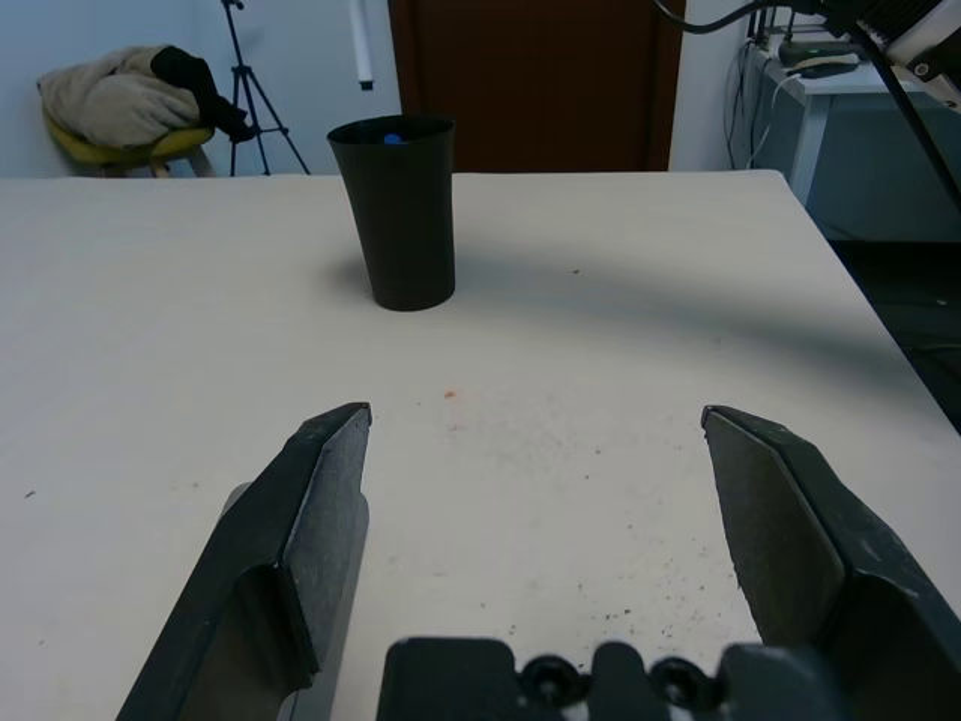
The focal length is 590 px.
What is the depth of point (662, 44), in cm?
176.2
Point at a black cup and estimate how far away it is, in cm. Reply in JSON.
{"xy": [395, 158], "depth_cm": 33.1}
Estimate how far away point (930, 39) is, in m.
0.221
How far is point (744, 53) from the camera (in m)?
1.748
